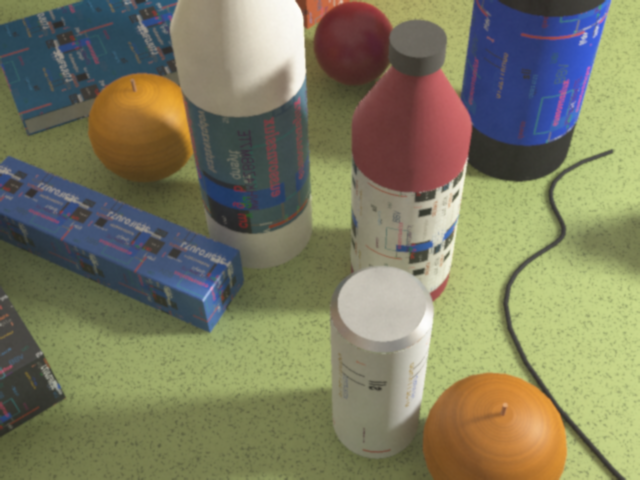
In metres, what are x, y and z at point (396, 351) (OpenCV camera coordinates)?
(0.038, 0.055, 0.452)

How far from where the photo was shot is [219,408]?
0.579 meters

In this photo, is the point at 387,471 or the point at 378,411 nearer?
the point at 378,411

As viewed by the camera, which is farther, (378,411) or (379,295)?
(378,411)

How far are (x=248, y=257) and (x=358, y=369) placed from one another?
0.612 feet

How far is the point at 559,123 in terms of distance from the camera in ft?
2.120

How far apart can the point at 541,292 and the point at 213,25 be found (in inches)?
11.55

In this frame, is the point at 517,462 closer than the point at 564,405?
Yes

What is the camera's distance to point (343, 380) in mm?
493

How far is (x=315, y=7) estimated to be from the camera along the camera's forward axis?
0.790 m

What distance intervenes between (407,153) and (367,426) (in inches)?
6.14

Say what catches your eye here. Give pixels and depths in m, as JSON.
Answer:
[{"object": "ball", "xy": [353, 43], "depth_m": 0.705}, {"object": "can", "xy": [378, 359], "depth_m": 0.457}]

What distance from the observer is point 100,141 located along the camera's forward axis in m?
0.651

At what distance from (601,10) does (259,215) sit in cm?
25.4

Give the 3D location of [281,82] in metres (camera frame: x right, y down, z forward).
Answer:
(-0.022, -0.089, 0.518)

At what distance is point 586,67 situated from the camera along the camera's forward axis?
0.616 meters

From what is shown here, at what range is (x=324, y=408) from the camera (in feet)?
1.895

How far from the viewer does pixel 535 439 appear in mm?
487
